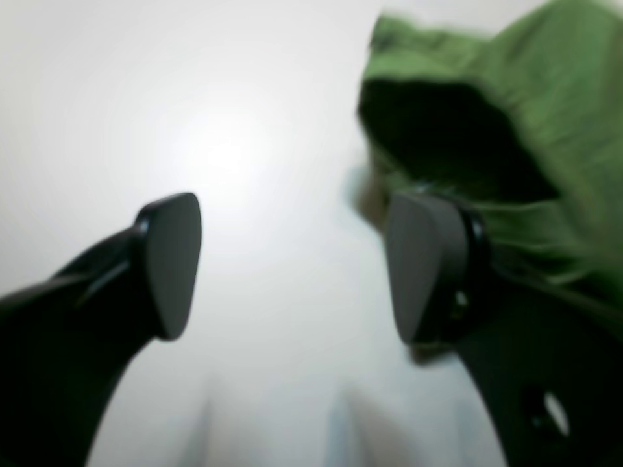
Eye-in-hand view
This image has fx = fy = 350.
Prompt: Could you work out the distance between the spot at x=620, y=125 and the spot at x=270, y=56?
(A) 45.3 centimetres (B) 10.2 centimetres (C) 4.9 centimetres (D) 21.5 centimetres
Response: (D) 21.5 centimetres

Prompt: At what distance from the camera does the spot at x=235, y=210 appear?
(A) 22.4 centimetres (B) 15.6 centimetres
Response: (A) 22.4 centimetres

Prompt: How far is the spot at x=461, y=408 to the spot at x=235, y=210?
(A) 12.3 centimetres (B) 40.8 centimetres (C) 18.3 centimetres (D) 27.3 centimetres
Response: (C) 18.3 centimetres

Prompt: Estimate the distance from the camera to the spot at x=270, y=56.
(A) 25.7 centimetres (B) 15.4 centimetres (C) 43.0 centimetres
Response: (A) 25.7 centimetres

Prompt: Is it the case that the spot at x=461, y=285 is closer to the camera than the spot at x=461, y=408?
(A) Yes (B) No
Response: (A) Yes

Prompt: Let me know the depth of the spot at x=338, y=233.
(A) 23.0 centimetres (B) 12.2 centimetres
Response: (A) 23.0 centimetres

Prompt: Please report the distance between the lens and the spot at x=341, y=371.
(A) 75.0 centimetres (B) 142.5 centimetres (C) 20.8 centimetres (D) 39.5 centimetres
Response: (C) 20.8 centimetres

